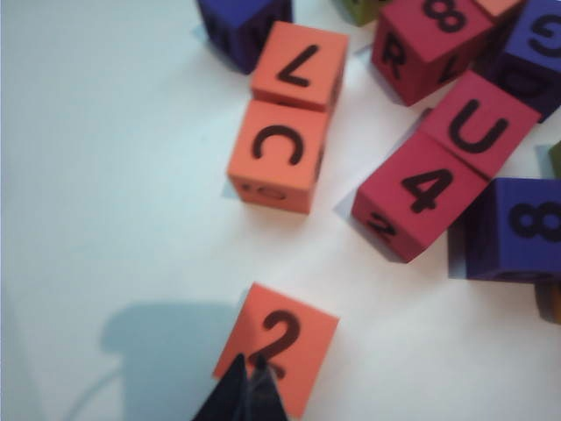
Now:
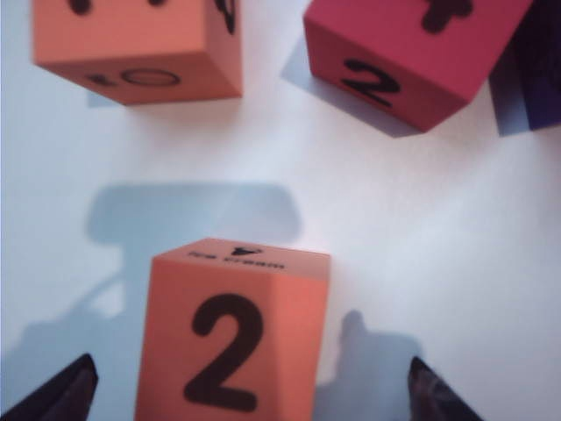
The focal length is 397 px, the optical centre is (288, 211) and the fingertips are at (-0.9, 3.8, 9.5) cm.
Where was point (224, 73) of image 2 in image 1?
[308, 201]
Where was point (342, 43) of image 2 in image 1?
[372, 205]
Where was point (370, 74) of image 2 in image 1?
[382, 223]
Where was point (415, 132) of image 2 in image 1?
[401, 262]
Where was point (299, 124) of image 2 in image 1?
[335, 240]
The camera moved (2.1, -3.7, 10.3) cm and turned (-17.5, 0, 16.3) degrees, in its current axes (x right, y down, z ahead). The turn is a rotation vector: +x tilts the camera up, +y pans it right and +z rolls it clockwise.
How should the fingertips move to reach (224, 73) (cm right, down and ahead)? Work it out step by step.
Same point in image 1: (308, 201)
Lens distortion: small
Without the rotation = (308, 201) rotated by (17.5, 0, -16.3) degrees = (287, 71)
Shift in x = 287 − 224 = 63 px
Pixels from centre = 287 − 288 = -1 px
Depth = (focal length × move right − pixels from centre × move ahead) / shift = (397 × 2.1 − (-1) × 10.3) / 63 = (833.7 − (-10.3)) / 63 = 844 / 63 = 13.4 cm
Right of the camera = (x − centre x) × depth / focal length = (224 − 288) × 13.4 / 397 = -2.2 cm
Down from the camera = (y − centre y) × depth / focal length = (73 − 211) × 13.4 / 397 = -4.7 cm
Offset = (right, down, depth) − fingertips = (-2.2, -4.7, 13.4) − (-0.9, 3.8, 9.5) = (-1.3, -8.5, 3.9) cm
Would closing now pinch that exact spot? no
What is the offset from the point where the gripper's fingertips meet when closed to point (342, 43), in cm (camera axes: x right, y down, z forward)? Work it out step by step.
Same point in image 1: (372, 205)
Lens distortion: small, but the point shifts too little to triangulate reliably
Depth ≈ 10.9 cm
Right of the camera = (x − centre x) × depth / focal length = (342 − 288) × 10.9 / 397 = 1.5 cm
Down from the camera = (y − centre y) × depth / focal length = (43 − 211) × 10.9 / 397 = -4.6 cm
Offset = (right, down, depth) − fingertips = (1.5, -4.6, 10.9) − (-0.9, 3.8, 9.5) = (2.4, -8.4, 1.4) cm
Would closing now pinch that exact spot? no
